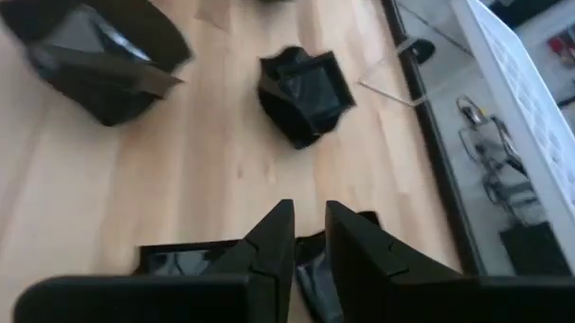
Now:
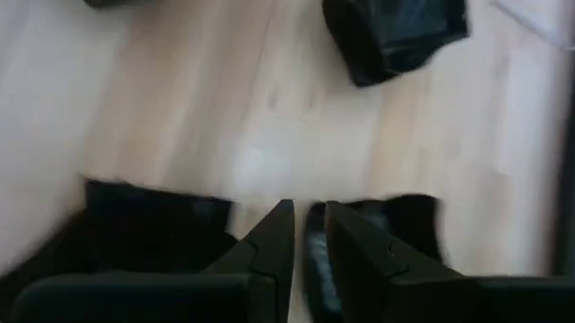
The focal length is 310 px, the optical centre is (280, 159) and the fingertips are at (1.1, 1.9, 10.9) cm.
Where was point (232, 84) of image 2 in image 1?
[208, 165]
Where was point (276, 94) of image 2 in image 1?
[241, 167]
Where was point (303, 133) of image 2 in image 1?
[268, 191]
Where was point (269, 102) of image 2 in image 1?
[238, 174]
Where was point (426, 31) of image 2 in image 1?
[329, 106]
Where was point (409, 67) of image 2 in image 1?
[327, 130]
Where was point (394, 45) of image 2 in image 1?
[315, 117]
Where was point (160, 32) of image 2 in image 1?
[147, 135]
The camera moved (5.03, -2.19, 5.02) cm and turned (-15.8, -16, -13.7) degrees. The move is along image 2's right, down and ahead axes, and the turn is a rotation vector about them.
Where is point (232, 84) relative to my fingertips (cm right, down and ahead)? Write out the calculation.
In image 1: (208, 165)
Lens distortion: small
Without the rotation = (208, 165) rotated by (15.8, 16, 13.7) degrees = (306, 72)
Shift in x = 306 - 232 = 74 px
Pixels from centre = 306 - 280 = 26 px
Depth = (focal length * move right - pixels from centre * move ahead) / shift = (310 * 5.03 - 26 * 5.02) / 74 = (1559.3 - 130.52) / 74 = 1428.78 / 74 = 19.3 cm
Right of the camera = (x - centre x) * depth / focal length = (232 - 280) * 19.3 / 310 = -3.0 cm
Down from the camera = (y - centre y) * depth / focal length = (84 - 159) * 19.3 / 310 = -4.7 cm
Offset = (right, down, depth) - fingertips = (-3.0, -4.7, 19.3) - (1.1, 1.9, 10.9) = (-4.1, -6.6, 8.4) cm
Would closing now pinch that exact spot? no
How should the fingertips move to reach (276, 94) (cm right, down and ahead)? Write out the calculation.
In image 1: (241, 167)
Lens distortion: small
Without the rotation = (241, 167) rotated by (15.8, 16, 13.7) degrees = (338, 81)
Shift in x = 338 - 276 = 62 px
Pixels from centre = 338 - 280 = 58 px
Depth = (focal length * move right - pixels from centre * move ahead) / shift = (310 * 5.03 - 58 * 5.02) / 62 = (1559.3 - 291.16) / 62 = 1268.14 / 62 = 20.5 cm
Right of the camera = (x - centre x) * depth / focal length = (276 - 280) * 20.5 / 310 = -0.3 cm
Down from the camera = (y - centre y) * depth / focal length = (94 - 159) * 20.5 / 310 = -4.3 cm
Offset = (right, down, depth) - fingertips = (-0.3, -4.3, 20.5) - (1.1, 1.9, 10.9) = (-1.4, -6.2, 9.6) cm
Would closing now pinch that exact spot? no
